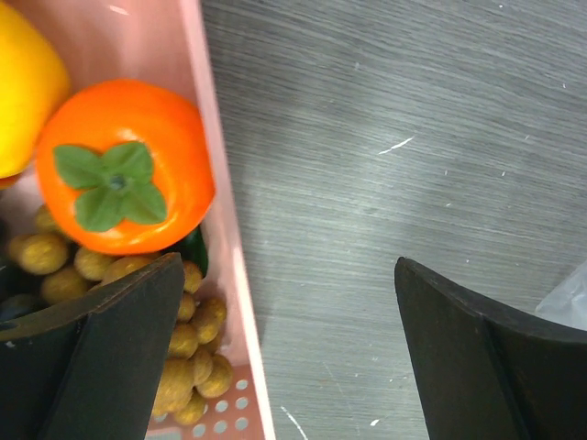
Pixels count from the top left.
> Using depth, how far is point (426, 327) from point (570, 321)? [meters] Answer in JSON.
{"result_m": 0.292}
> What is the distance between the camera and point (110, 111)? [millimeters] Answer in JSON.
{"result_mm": 147}
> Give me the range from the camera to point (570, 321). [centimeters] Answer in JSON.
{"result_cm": 31.5}
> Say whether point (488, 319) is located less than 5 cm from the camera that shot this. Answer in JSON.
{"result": false}
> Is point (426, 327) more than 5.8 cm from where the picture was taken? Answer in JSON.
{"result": true}
